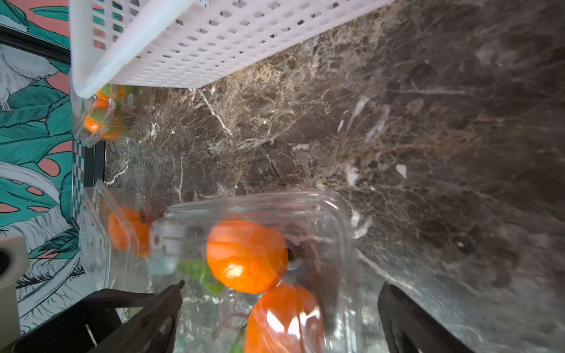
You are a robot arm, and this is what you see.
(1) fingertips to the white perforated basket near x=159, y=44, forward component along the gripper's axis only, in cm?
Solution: 8.1 cm
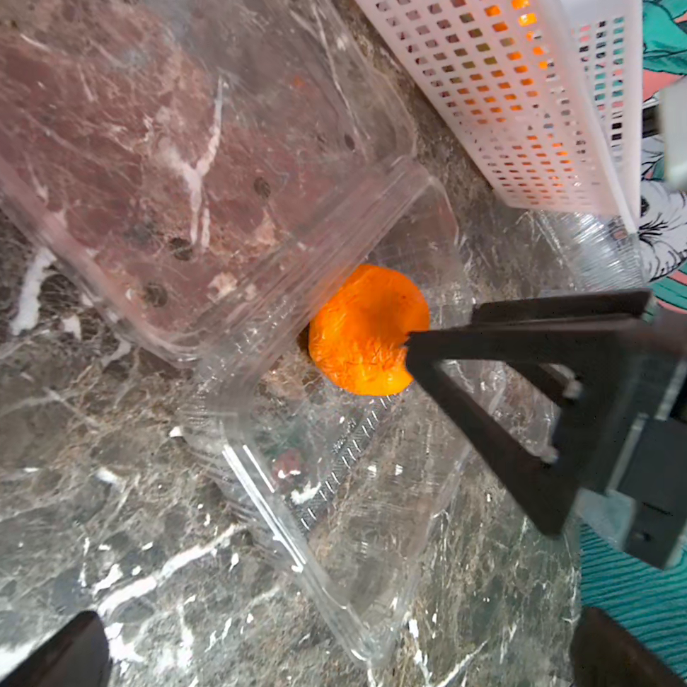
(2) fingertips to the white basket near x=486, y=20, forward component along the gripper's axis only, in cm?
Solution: 23.1 cm
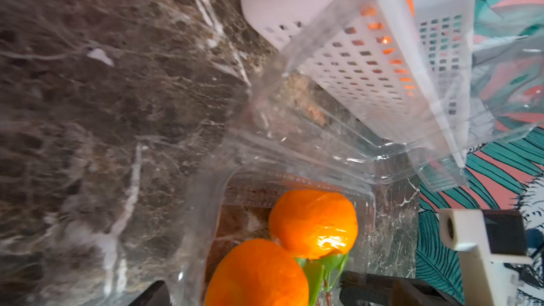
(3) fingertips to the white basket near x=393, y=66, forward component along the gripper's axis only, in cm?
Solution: 8.3 cm
